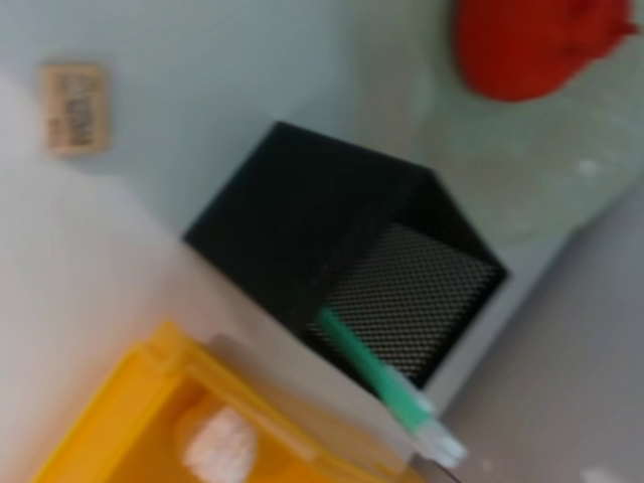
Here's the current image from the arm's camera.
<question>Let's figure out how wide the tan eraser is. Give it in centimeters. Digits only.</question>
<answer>2.4</answer>
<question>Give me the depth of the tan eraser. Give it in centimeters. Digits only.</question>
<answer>22.7</answer>
